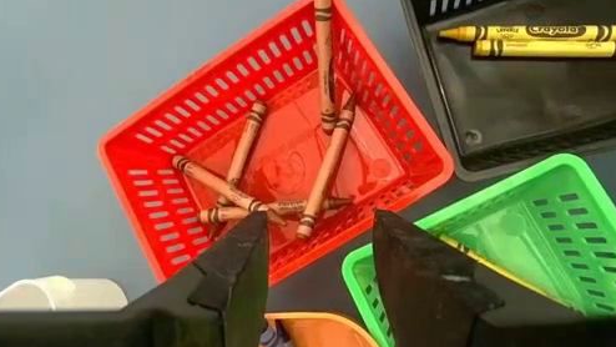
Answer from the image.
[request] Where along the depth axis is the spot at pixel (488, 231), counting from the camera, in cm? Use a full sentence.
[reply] By my estimate, the spot at pixel (488, 231) is 22.9 cm from the camera.
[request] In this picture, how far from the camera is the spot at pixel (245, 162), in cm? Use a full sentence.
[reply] By my estimate, the spot at pixel (245, 162) is 25.0 cm from the camera.
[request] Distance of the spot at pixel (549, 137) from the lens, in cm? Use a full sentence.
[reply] The camera's distance to the spot at pixel (549, 137) comes out to 22.3 cm.
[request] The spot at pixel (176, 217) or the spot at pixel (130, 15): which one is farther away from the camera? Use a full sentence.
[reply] Comparing how far the spot at pixel (176, 217) and the spot at pixel (130, 15) are from the camera, the farther is the spot at pixel (130, 15).
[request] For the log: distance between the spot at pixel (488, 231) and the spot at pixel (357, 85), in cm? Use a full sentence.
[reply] The segment joining the spot at pixel (488, 231) and the spot at pixel (357, 85) has a length of 10.9 cm.
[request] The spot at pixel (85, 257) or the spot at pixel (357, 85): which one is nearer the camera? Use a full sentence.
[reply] Of the spot at pixel (85, 257) and the spot at pixel (357, 85), the one in front from the camera's view is the spot at pixel (357, 85).
